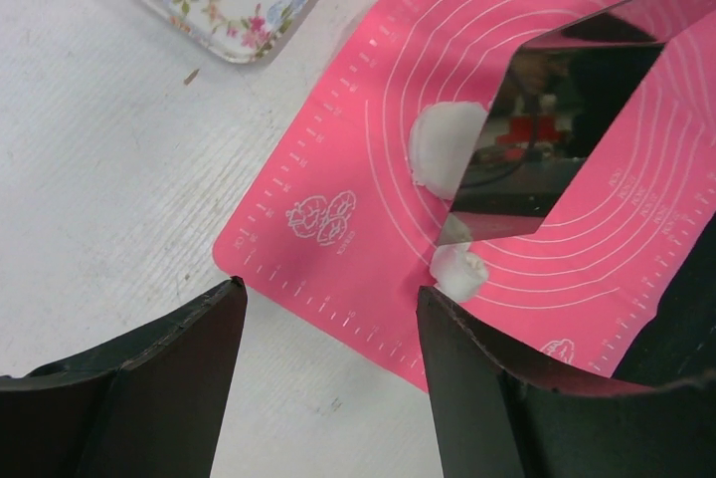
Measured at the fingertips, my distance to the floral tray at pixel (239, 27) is 7.8in.
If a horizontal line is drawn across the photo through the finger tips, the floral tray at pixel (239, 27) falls above it.
